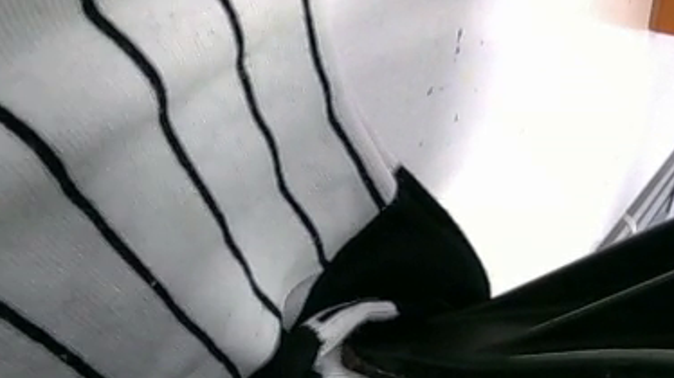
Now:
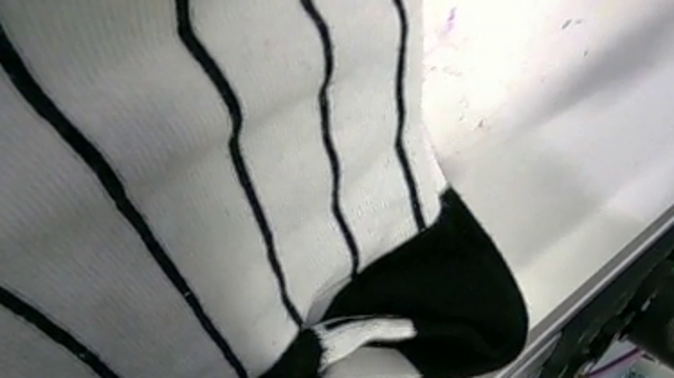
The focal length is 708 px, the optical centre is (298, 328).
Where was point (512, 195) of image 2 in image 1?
hidden
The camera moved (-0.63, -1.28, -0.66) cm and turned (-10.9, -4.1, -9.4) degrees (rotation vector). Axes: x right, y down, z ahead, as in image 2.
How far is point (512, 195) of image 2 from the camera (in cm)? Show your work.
Match in image 1: hidden, so can't triangulate
Depth by eye: about 20.7 cm
